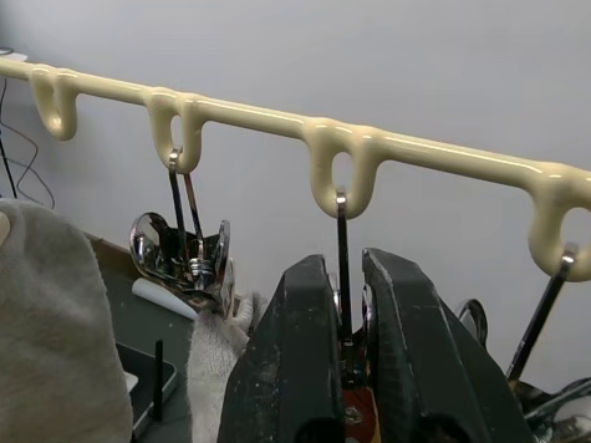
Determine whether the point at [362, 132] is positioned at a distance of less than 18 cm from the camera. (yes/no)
Yes
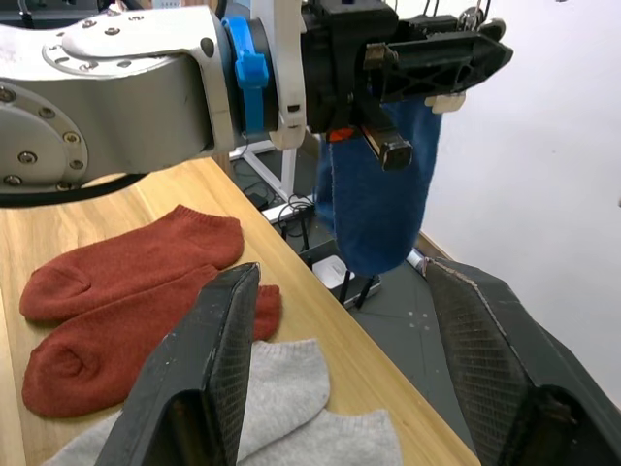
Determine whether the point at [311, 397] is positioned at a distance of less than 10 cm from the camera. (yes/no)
No
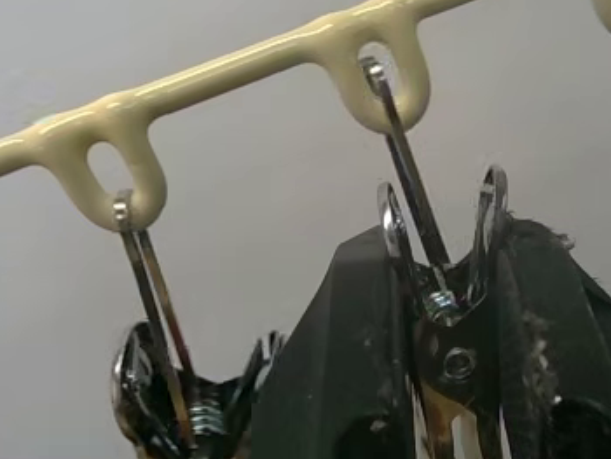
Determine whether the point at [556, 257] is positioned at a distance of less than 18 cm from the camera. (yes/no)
Yes
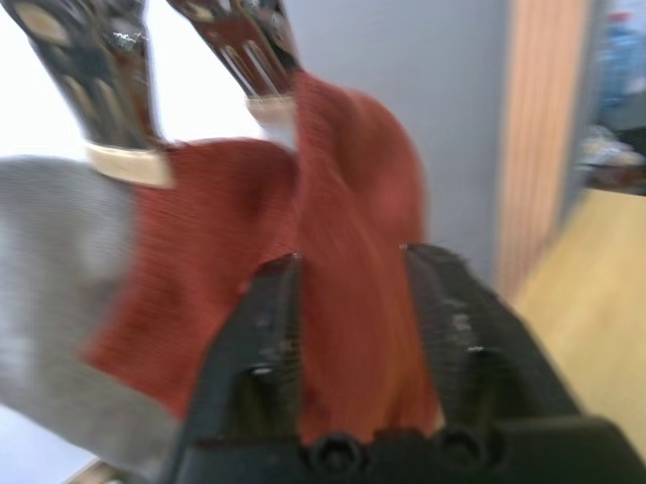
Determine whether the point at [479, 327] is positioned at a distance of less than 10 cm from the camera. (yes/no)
Yes
